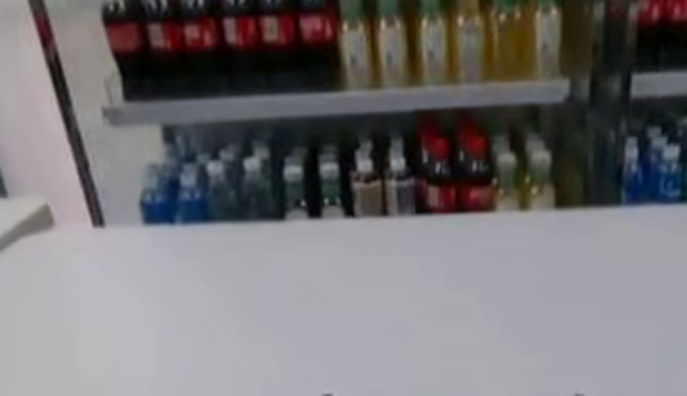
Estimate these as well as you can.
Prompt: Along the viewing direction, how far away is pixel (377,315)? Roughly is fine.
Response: 34 centimetres.

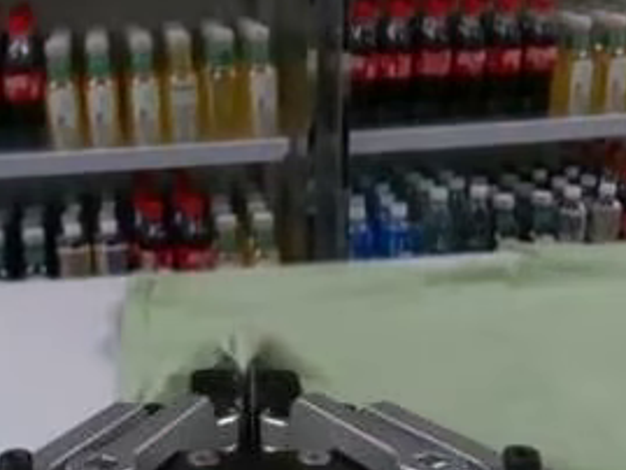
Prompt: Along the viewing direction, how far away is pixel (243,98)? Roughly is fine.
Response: 139 centimetres.

